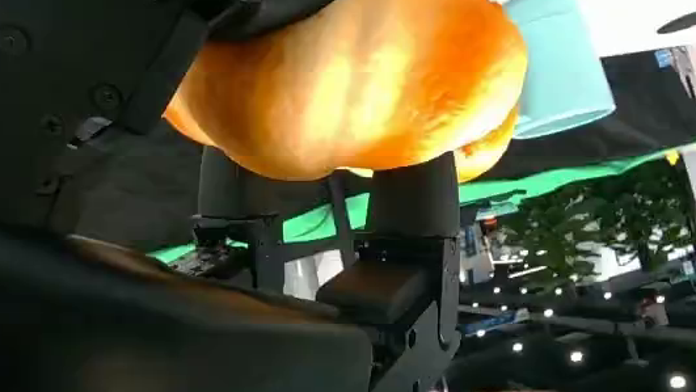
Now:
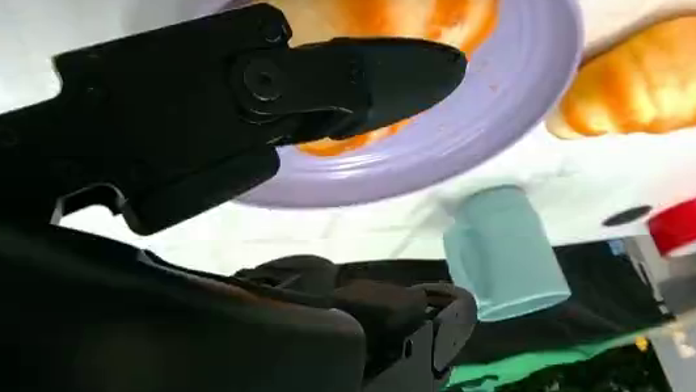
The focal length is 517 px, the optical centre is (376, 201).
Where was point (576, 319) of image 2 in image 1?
[612, 135]
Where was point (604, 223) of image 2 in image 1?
[660, 30]
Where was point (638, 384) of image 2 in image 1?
[662, 196]
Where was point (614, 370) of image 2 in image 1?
[639, 183]
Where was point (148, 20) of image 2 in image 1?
out of view
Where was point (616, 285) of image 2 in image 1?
[659, 98]
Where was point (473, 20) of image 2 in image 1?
out of view
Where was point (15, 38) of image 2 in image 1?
out of view
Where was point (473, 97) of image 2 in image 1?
out of view
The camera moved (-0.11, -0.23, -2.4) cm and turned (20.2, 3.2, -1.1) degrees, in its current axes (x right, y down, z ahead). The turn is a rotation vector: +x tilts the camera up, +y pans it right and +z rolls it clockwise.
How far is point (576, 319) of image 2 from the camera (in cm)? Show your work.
Match in image 1: (612, 135)
Lens distortion: small
Without the rotation = (612, 135) rotated by (-20.2, -3.2, 1.1) degrees = (581, 323)
Parallax in x = 581 − 576 = 5 px, too small to triangulate
Depth ≈ 95.1 cm
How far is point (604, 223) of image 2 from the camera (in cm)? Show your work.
Match in image 1: (660, 30)
Lens distortion: small
Without the rotation = (660, 30) rotated by (-20.2, -3.2, 1.1) degrees = (612, 225)
Parallax in x = 612 − 604 = 8 px, too small to triangulate
Depth ≈ 60.8 cm
